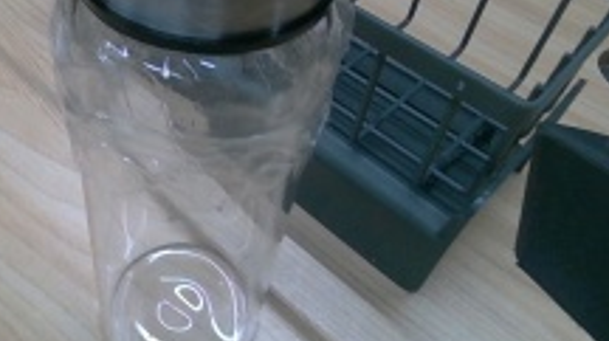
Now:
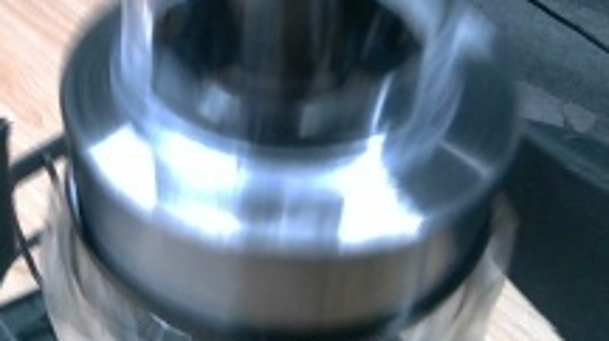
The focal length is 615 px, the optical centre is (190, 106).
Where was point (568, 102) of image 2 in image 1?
hidden
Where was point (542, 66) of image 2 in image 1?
out of view
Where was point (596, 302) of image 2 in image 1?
on the gripper
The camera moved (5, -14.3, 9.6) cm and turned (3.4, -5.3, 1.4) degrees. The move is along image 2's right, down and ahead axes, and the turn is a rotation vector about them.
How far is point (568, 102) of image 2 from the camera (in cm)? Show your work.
Same point in image 1: hidden, so can't triangulate
Depth by eye ~ 124.5 cm
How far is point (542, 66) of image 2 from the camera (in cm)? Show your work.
Same point in image 1: out of view, so can't triangulate
Depth by eye ~ 133.1 cm
